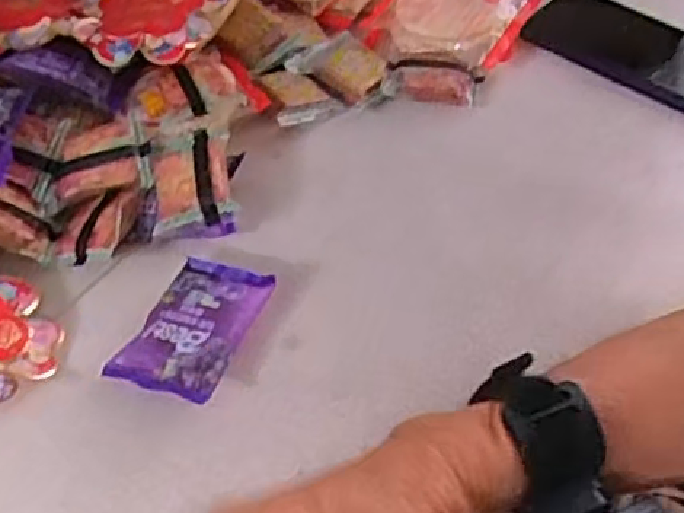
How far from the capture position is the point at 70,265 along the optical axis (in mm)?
490

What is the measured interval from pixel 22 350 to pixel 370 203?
0.205m

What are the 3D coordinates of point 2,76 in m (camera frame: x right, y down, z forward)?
(-0.206, -0.110, 0.520)

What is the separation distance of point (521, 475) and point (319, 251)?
0.660 feet

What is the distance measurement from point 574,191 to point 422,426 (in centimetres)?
22.6

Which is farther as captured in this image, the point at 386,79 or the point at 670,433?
the point at 386,79

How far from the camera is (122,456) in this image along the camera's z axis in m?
0.417

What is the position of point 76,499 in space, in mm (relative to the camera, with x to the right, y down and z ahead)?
(-122, 111, 405)

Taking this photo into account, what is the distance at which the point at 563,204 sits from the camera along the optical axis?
49.9 cm

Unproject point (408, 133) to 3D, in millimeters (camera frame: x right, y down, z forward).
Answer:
(44, -81, 547)

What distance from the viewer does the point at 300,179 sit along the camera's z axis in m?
0.530

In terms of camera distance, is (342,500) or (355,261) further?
(355,261)

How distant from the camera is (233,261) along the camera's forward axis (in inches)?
19.27

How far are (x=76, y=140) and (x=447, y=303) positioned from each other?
0.795 feet

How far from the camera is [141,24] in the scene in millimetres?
522

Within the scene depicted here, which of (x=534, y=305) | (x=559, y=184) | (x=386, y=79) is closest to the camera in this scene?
(x=534, y=305)

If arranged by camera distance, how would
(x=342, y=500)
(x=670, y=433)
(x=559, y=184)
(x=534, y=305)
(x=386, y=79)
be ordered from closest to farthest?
(x=342, y=500) → (x=670, y=433) → (x=534, y=305) → (x=559, y=184) → (x=386, y=79)

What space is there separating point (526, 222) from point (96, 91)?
27.5 cm

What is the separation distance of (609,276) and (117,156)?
29.5 centimetres

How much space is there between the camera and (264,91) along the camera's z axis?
0.545m

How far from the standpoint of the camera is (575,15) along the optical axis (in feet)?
1.961

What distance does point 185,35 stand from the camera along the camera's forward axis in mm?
512

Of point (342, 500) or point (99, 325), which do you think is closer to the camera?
point (342, 500)
